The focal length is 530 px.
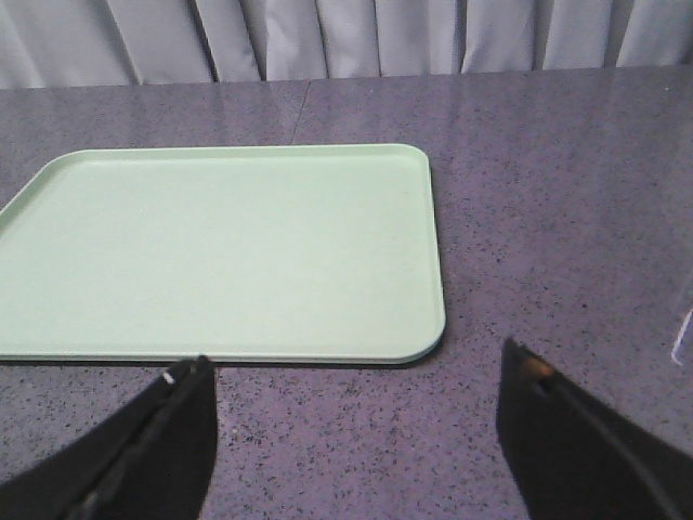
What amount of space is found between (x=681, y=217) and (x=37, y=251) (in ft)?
1.691

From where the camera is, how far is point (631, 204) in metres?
0.441

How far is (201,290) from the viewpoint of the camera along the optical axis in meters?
0.387

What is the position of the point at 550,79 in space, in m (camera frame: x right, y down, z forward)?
(0.250, -0.202, 0.647)

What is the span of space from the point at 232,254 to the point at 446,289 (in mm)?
167

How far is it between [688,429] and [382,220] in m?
0.247

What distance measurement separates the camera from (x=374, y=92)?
2.144ft

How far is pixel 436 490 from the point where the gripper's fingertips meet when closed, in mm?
181

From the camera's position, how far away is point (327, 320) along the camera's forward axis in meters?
0.359

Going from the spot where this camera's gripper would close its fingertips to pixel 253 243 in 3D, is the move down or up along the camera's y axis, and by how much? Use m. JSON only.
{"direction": "up", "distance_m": 0.035}

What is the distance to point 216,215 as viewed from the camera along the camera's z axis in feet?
1.506

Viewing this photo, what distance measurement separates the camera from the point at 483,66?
26.59 inches

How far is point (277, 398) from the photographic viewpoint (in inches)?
12.44

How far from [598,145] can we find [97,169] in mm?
492

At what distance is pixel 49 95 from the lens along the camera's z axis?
71.2 centimetres

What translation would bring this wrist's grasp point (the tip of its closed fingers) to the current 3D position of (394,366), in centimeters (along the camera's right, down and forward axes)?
(2.9, 4.1, 21.1)

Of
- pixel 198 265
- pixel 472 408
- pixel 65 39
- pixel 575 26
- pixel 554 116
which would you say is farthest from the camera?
pixel 65 39

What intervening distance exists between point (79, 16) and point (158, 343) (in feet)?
1.705

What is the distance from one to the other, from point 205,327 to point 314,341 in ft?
0.250

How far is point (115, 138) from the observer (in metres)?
0.599

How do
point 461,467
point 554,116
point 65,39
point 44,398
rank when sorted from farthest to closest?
point 65,39 > point 554,116 > point 44,398 > point 461,467

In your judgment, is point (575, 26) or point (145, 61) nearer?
point (575, 26)

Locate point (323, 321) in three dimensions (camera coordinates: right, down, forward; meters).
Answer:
(-0.013, 0.050, 0.358)

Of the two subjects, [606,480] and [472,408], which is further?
[472,408]

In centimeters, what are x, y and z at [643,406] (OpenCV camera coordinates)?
(16.6, 8.8, 29.6)

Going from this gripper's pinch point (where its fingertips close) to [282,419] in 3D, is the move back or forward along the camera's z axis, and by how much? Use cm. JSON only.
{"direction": "forward", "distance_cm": 18.8}

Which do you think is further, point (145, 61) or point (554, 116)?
point (145, 61)
